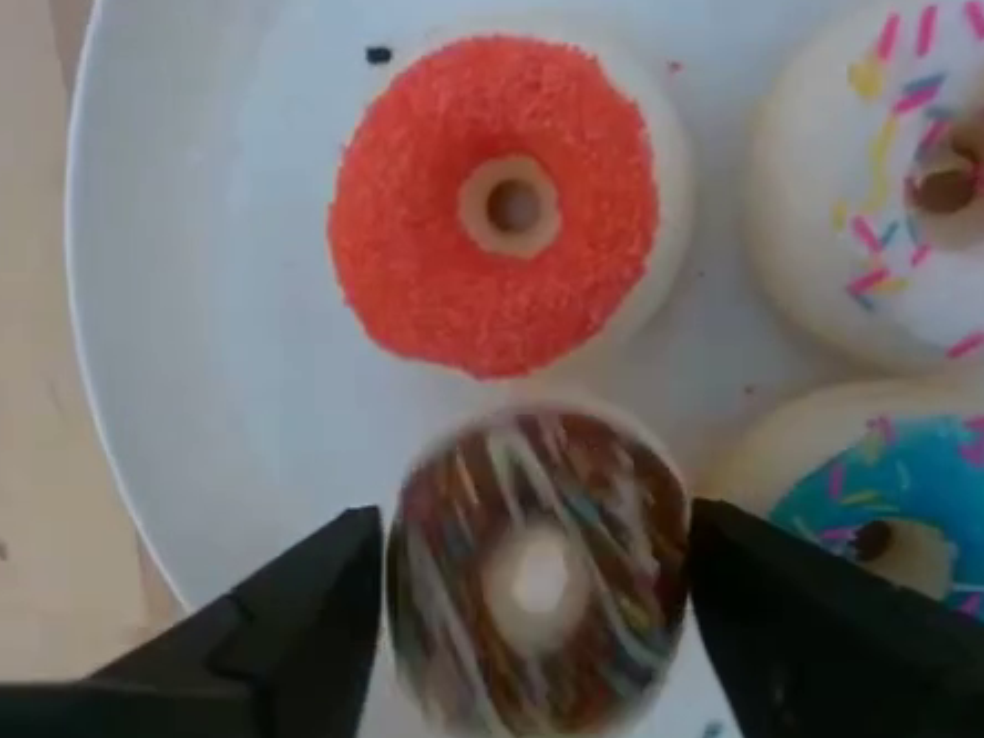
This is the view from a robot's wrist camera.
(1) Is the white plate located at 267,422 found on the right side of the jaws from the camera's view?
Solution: No
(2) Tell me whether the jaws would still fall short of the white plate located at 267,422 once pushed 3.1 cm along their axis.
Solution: No
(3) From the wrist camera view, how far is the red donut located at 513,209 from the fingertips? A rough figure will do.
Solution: 5 cm
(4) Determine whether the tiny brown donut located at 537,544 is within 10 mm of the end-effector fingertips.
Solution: No
